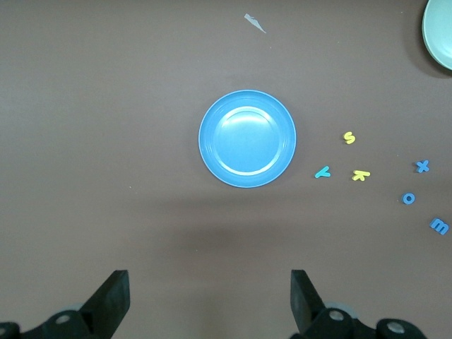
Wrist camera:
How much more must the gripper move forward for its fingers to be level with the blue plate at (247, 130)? about 16.5 inches
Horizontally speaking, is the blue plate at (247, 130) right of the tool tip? yes
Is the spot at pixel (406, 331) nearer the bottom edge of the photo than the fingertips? yes
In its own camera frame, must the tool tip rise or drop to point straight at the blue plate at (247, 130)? up
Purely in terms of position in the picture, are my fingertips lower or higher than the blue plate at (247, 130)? lower
